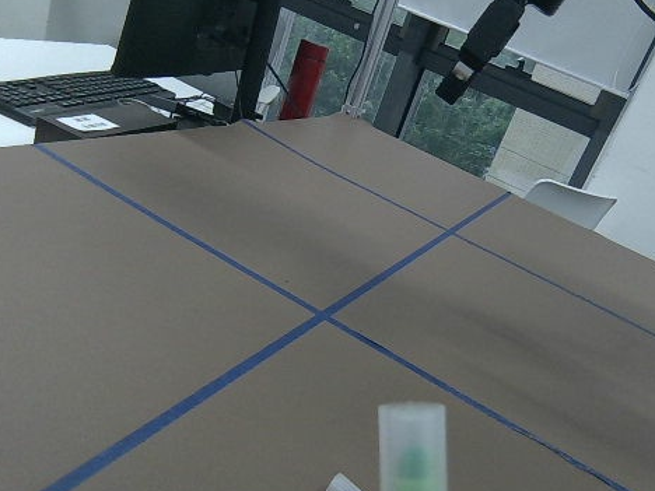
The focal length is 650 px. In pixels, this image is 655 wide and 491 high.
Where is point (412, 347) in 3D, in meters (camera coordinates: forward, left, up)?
(0.623, -0.082, -0.099)

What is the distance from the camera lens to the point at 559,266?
0.995 meters

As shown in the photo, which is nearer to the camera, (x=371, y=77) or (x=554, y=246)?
(x=554, y=246)

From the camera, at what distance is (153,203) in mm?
725

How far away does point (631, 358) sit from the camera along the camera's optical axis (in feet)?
2.521

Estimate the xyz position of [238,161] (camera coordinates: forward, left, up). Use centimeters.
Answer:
(94.1, 12.6, 12.0)

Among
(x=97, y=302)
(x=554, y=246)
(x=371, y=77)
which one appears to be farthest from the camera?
(x=371, y=77)

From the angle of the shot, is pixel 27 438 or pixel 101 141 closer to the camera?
pixel 27 438

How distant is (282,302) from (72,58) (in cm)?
113.4

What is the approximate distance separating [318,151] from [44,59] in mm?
703

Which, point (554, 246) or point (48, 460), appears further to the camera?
point (554, 246)

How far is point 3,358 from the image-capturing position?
44.0 centimetres

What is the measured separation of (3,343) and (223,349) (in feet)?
0.509

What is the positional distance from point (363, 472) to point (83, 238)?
13.39 inches

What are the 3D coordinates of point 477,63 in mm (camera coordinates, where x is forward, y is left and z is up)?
(605, -141, 170)

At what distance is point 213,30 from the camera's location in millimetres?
1149

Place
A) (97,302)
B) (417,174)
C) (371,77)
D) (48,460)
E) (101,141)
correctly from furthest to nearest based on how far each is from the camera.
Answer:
(371,77) → (417,174) → (101,141) → (97,302) → (48,460)

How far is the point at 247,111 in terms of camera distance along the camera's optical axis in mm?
1260

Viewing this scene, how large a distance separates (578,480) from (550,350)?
0.728 ft

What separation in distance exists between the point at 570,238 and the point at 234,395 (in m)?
0.864

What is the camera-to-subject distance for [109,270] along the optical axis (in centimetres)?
57.7

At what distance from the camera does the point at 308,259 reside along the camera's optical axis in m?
0.725

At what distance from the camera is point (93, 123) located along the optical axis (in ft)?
3.255
